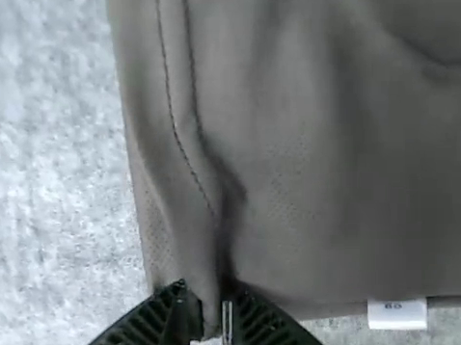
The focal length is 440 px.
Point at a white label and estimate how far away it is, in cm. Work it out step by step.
Pixel: (397, 313)
Endpoints: (367, 314), (426, 314)
Apparent size = 426 - 367 = 59 px
Real size ~ 1.8 cm
Depth = focal length * real size / apparent size = 440 * 1.8 / 59 = 13.4 cm
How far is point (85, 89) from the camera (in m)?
0.117
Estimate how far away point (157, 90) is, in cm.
11.5
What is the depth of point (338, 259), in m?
0.132
